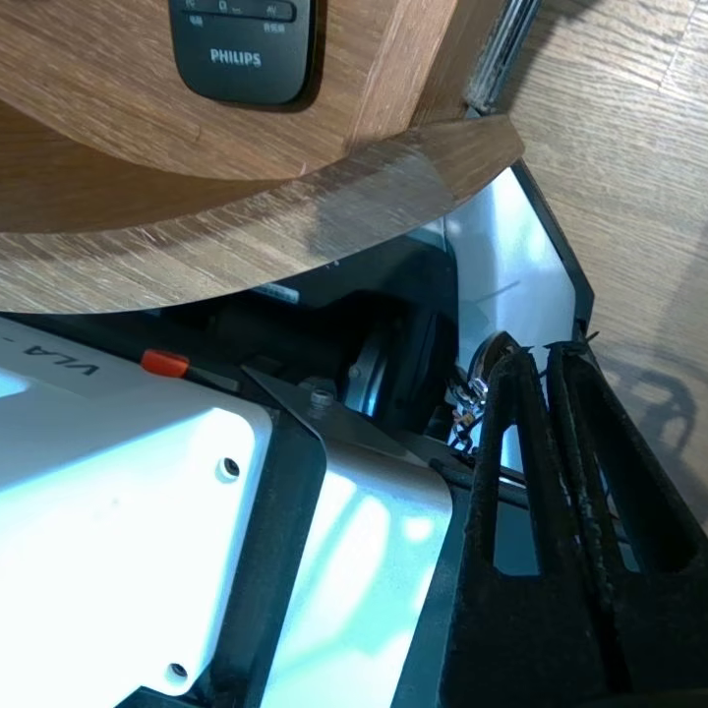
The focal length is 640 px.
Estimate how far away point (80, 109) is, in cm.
23.7
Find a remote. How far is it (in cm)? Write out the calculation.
Position in the image: (241, 37)
Opposite edges: (174, 53), (312, 53)
Size in pixels = 312 - 174 = 138 px
Physical size ≈ 4.5 cm
Depth = focal length · physical size / size in pixels = 640 · 4.5 / 138 = 20.9 cm
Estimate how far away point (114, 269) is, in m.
0.131
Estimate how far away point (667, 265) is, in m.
0.736
